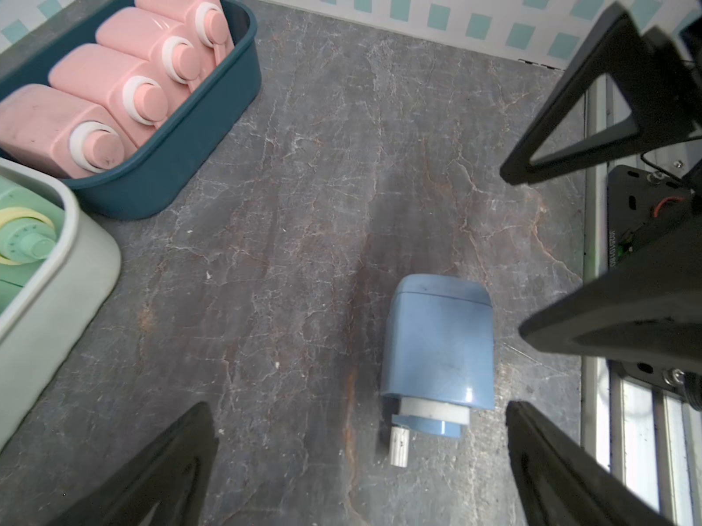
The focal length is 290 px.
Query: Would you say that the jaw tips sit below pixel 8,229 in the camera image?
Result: Yes
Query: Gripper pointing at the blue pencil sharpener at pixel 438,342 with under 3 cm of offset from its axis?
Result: No
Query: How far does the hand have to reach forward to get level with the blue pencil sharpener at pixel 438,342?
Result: 0.054 m
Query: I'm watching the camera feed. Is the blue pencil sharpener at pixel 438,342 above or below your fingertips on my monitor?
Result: Above
